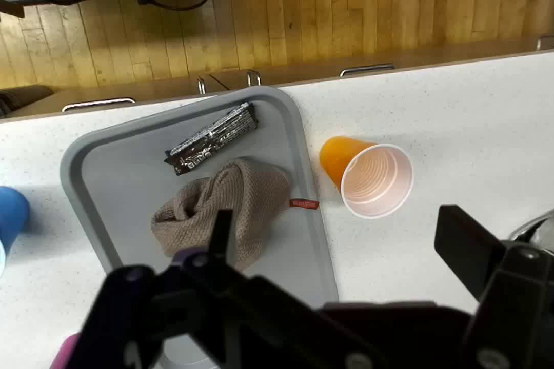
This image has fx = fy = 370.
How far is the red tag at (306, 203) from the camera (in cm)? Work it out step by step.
Actual size ≈ 4.2 cm
Endpoints: (289, 201), (318, 205)
Apparent size = √((318 - 289)² + (205 - 201)²) = 29 px
Distance = focal length × actual size / apparent size = 370 × 4.2 / 29 = 53.6 cm
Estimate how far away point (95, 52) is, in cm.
119.3
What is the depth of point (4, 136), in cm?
43.1
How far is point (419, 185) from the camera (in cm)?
58.9
